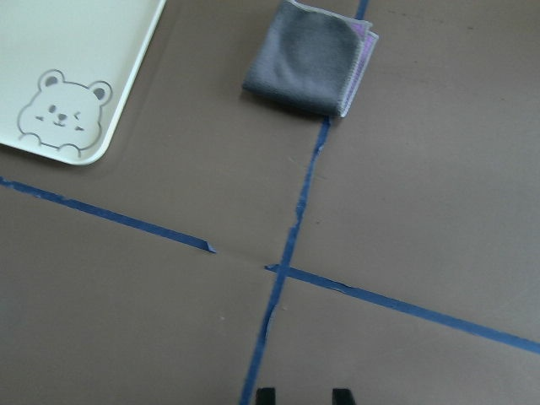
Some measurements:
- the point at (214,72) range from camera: 47 centimetres
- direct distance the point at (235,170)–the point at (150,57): 18 centimetres
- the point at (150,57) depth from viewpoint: 48 centimetres
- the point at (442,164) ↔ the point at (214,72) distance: 28 centimetres
